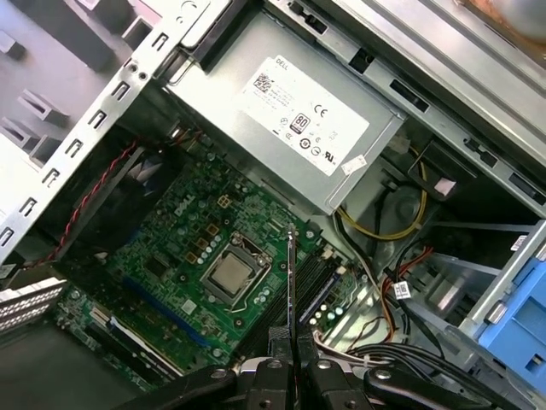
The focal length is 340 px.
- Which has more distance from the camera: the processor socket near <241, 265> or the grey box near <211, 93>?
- In terms of distance to the camera, between the grey box near <211, 93> and the processor socket near <241, 265> the larger belongs to the processor socket.
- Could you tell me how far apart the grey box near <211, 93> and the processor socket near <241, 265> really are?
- In the real scene, the grey box near <211, 93> and the processor socket near <241, 265> are separated by 7.4 in, point to point.
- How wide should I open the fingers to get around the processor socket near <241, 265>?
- The physical width of the processor socket near <241, 265> comes out to 1.9 in.
